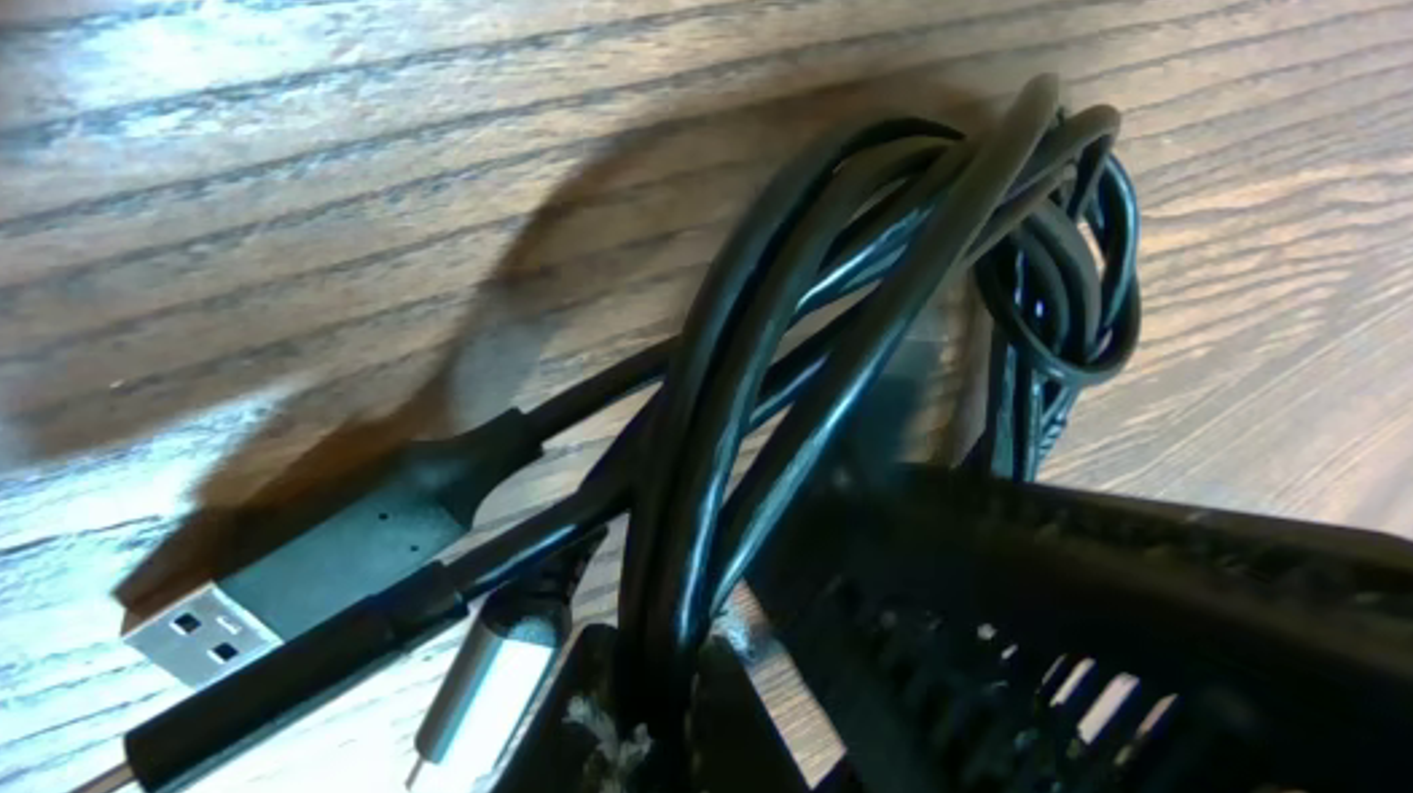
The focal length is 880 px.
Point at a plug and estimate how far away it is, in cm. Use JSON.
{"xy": [321, 552], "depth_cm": 10.2}
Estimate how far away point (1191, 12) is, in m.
0.174
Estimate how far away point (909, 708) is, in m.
0.104
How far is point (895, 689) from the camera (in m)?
0.106
